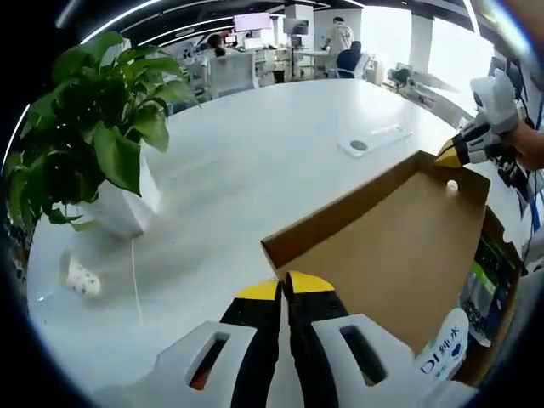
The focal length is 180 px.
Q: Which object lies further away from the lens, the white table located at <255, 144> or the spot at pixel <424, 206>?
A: white table located at <255, 144>
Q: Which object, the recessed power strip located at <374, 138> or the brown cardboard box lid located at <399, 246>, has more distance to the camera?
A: recessed power strip
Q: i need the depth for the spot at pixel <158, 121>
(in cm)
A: 17.7
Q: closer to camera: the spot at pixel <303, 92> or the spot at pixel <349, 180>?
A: spot at pixel <349, 180>
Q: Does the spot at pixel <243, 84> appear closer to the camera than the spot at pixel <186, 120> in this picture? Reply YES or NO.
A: NO
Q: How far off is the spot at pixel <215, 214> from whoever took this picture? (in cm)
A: 26.6
